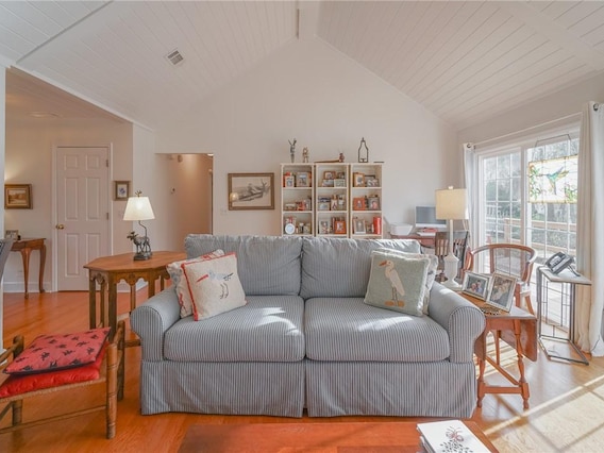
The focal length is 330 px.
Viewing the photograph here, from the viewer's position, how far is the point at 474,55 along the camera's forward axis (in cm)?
332

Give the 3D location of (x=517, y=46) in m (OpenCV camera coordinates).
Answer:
(1.91, -1.60, 2.90)

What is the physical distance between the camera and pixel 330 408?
184 centimetres

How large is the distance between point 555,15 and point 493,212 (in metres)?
2.30

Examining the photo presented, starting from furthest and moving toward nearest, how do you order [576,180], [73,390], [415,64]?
1. [415,64]
2. [576,180]
3. [73,390]

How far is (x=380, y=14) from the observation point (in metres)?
3.60

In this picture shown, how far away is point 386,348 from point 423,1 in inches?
122

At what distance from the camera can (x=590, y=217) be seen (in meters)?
2.54

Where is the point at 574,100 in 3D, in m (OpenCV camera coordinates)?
(2.40, -1.11, 2.86)

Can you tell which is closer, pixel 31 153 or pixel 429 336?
pixel 429 336

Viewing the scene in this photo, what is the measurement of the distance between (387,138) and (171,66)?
3.01 m

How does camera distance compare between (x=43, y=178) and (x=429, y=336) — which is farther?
(x=43, y=178)

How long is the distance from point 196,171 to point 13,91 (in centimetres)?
309

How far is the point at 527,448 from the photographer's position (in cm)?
160

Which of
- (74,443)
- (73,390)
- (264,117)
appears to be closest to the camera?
(74,443)

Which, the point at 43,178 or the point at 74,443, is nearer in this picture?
the point at 74,443

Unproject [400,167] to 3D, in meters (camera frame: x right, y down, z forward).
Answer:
(1.48, -0.89, 4.97)

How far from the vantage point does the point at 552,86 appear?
307 centimetres

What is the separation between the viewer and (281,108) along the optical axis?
4.97 metres

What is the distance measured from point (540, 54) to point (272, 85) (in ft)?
10.9

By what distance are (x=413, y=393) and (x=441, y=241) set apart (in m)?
2.12

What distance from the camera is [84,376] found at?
1.63m

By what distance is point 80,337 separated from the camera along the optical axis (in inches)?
72.1
